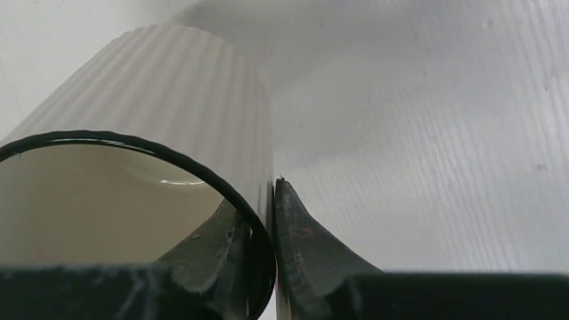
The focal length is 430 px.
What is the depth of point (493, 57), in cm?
18.3
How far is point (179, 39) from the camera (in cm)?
13.9
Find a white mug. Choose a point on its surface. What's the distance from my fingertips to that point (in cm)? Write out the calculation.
Where the fingertips would meet: pixel (262, 188), depth ≈ 14.9 cm
White mug: pixel (141, 146), depth ≈ 9.6 cm
Forward = object depth − fingertip depth = 9.6 − 14.9 = -5.3 cm
Right of the fingertips ≈ -2.7 cm
Down from the fingertips ≈ -1.6 cm
Distance = √(forward² + right² + down²) = √((-5.3)² + (-2.7)² + (-1.6)²) = 6.2 cm
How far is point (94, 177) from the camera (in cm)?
15.6
